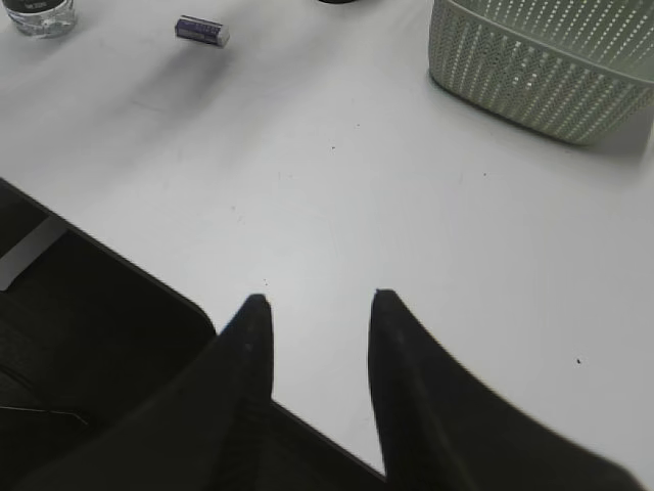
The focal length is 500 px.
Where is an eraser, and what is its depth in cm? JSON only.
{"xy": [201, 30], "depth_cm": 47.0}
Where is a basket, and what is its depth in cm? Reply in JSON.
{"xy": [530, 71], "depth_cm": 40.0}
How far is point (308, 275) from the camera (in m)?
0.357
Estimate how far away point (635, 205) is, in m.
0.416
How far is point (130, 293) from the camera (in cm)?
106.8
